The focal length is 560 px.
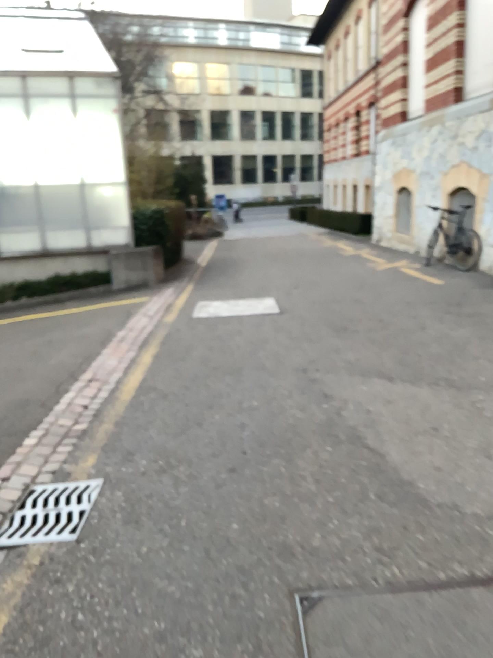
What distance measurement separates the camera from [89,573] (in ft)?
7.05

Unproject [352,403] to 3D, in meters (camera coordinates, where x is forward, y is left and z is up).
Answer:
(3.74, -0.72, -0.55)

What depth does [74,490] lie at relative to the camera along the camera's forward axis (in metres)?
2.78

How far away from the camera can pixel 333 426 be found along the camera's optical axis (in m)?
3.38

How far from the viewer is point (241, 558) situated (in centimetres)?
218

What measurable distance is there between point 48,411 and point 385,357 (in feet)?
8.88

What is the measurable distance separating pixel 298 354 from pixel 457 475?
7.65 ft

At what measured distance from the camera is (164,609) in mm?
1920

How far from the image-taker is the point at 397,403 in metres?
3.68

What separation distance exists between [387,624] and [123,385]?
295 centimetres

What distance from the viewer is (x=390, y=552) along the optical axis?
2.18 meters

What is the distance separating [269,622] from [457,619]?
2.02 feet

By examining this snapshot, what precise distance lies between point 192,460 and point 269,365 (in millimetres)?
1762

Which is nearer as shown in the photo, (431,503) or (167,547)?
(167,547)

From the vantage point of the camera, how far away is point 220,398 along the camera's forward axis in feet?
13.1

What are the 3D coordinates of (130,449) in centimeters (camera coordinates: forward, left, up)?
(322, 66, -74)

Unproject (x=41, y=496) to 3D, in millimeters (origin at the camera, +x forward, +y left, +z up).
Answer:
(2756, 1014, -864)

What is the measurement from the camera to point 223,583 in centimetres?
204

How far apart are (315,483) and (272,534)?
476mm
